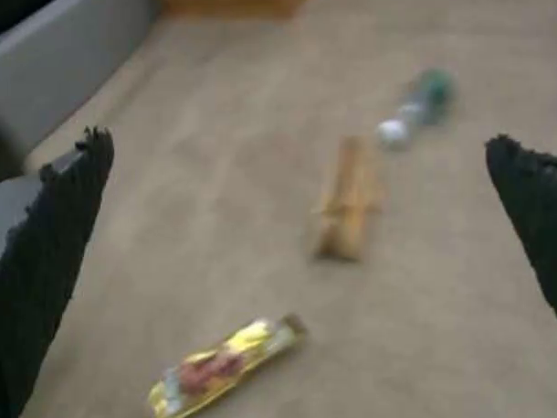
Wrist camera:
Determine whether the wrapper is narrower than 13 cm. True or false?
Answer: True.
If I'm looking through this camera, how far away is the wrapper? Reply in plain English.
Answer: The depth of the wrapper is 52.8 cm.
